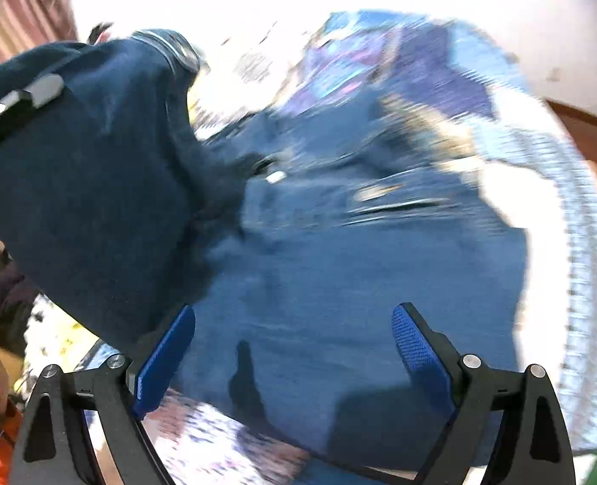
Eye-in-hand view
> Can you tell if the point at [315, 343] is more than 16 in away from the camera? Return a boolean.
False
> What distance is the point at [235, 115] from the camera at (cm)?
That's 48.9 cm.
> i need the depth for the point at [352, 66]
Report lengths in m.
It's 0.378 m away.
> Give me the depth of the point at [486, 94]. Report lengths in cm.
I'd say 31.9 cm.
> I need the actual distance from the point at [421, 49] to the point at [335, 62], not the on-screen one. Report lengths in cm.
It comes to 16.7 cm.
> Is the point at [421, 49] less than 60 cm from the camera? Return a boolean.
True
